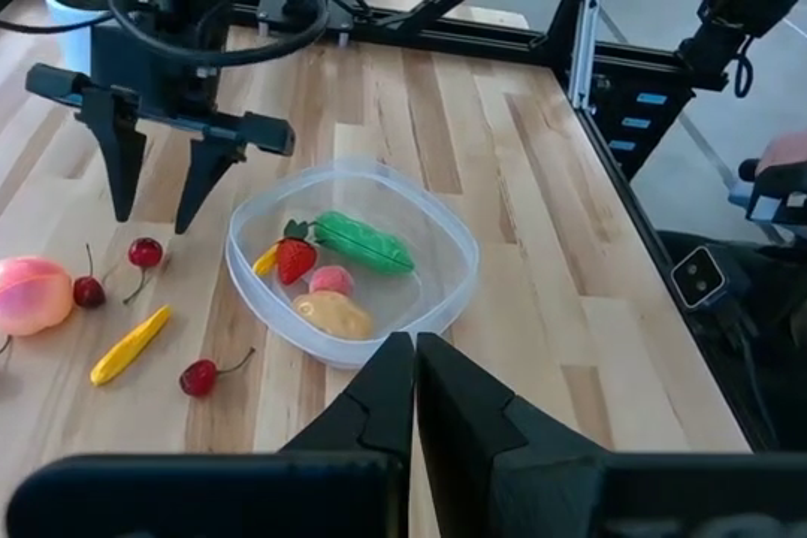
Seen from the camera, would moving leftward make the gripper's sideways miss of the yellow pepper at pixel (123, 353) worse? no
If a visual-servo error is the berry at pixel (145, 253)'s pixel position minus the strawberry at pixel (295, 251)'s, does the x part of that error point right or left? left
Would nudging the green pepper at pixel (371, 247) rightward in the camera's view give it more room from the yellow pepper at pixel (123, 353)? yes
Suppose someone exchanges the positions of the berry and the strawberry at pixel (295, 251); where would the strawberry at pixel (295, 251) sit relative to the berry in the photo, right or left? left
